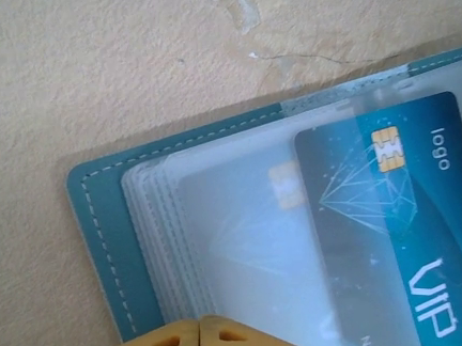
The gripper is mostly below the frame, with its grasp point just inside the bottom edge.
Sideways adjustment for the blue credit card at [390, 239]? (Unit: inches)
2.0 in right.
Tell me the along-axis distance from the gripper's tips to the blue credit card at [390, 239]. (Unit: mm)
21 mm.
